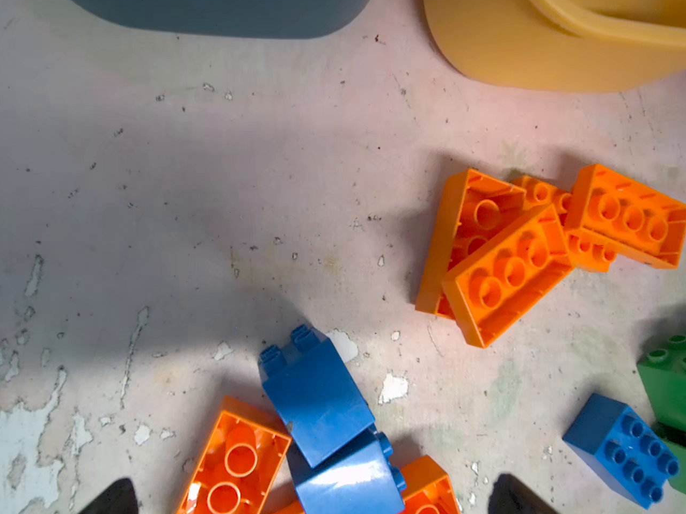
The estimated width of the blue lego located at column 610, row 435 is 3.5 centimeters.
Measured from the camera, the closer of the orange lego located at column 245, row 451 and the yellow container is the yellow container.
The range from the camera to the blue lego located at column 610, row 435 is 19.0 centimeters.
